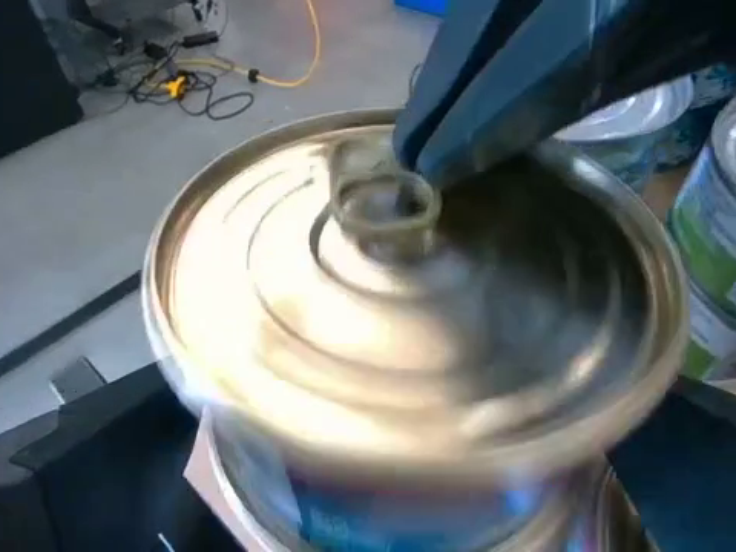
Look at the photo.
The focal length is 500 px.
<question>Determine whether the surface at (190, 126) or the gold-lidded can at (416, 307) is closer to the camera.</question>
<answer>gold-lidded can at (416, 307)</answer>
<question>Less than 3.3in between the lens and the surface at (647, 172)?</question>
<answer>No</answer>
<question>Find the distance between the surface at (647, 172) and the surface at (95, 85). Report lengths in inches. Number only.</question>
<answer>110.3</answer>
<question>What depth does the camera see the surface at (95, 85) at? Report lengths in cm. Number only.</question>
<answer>239.3</answer>
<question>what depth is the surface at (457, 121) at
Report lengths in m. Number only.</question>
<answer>0.125</answer>
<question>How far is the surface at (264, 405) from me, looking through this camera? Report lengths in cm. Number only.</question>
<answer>7.4</answer>
